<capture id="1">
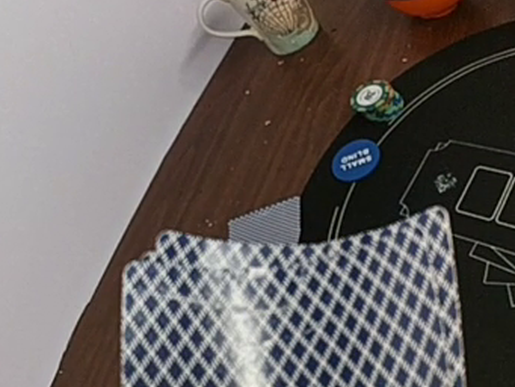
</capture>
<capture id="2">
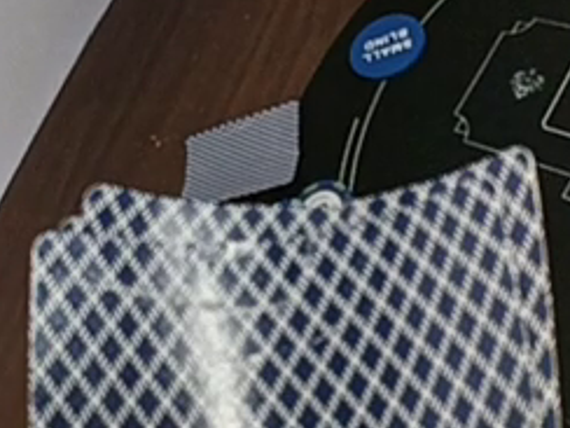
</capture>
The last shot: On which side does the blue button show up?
right
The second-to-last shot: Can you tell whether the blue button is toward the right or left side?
right
